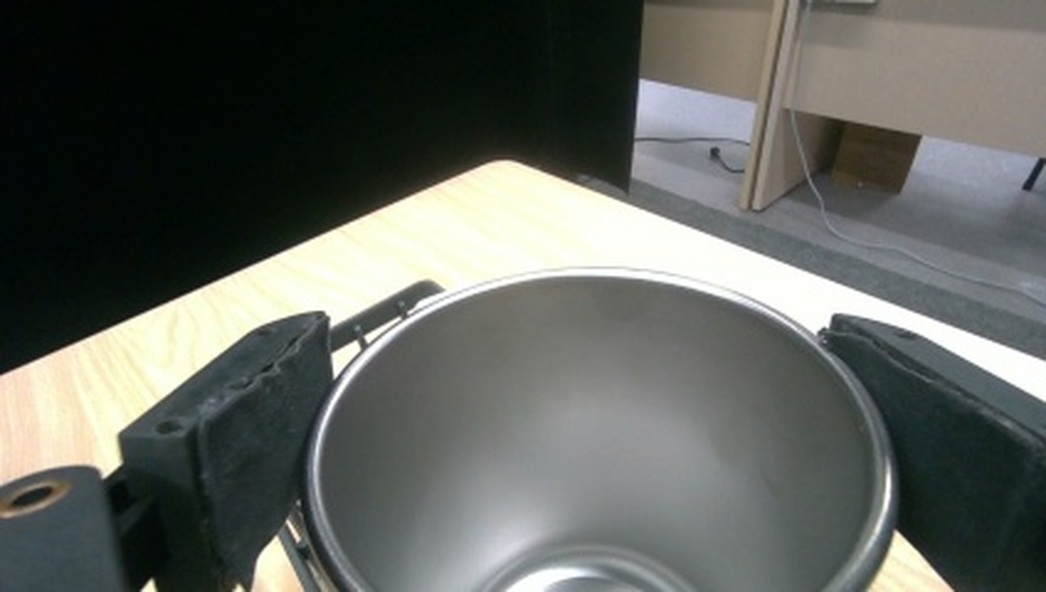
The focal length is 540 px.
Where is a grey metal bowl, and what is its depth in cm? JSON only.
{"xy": [598, 432], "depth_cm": 12.2}
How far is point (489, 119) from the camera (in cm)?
112.3
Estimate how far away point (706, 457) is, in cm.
10.9
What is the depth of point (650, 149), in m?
2.146
